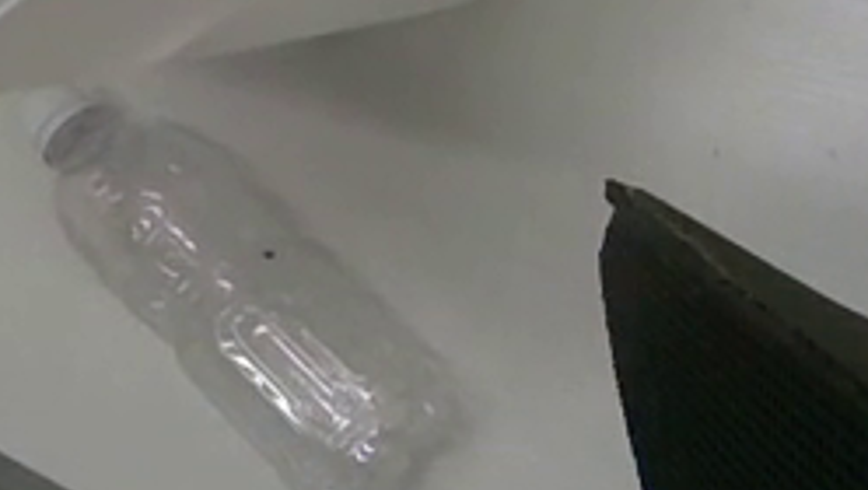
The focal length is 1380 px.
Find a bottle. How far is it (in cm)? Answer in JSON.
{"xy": [323, 379], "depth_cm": 50.3}
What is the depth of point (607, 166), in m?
0.489
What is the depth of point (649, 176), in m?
0.482
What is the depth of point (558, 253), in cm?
49.6
